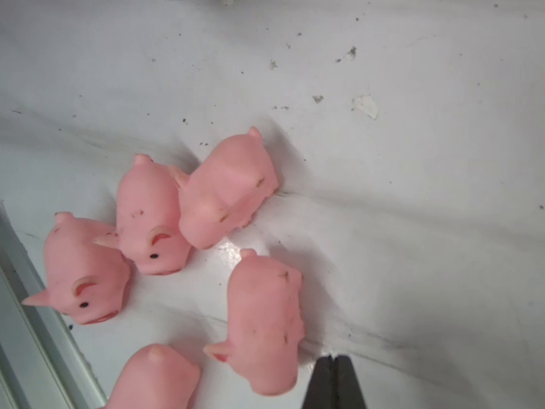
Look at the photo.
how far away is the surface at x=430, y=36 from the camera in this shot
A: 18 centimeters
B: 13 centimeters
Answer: B: 13 centimeters
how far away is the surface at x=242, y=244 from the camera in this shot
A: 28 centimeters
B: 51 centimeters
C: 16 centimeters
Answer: C: 16 centimeters
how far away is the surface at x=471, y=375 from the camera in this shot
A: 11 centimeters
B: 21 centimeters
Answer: A: 11 centimeters
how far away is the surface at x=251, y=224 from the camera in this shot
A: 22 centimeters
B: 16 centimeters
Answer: B: 16 centimeters
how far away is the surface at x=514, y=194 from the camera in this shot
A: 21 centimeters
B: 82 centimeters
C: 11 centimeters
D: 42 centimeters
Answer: C: 11 centimeters
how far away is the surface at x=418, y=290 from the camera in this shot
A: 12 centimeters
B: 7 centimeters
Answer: A: 12 centimeters
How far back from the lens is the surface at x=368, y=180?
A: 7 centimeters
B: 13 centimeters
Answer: B: 13 centimeters
